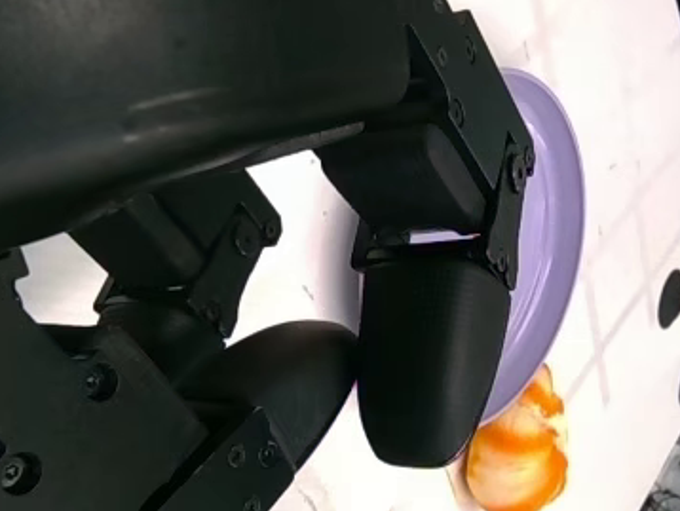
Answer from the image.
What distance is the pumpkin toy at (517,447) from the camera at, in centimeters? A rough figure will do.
43cm.
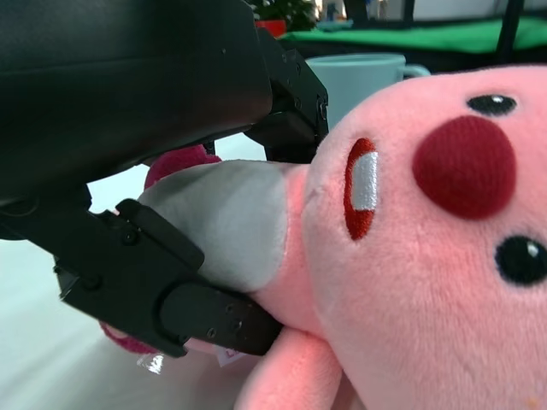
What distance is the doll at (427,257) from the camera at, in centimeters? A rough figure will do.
6cm.
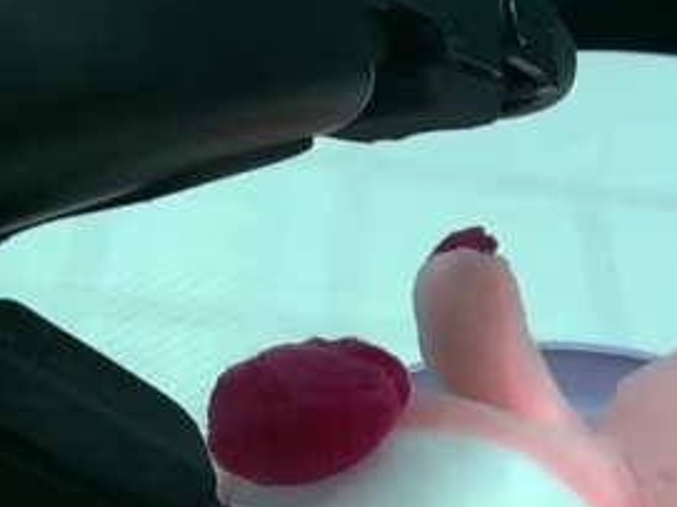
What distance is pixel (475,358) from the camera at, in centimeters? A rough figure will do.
17cm.
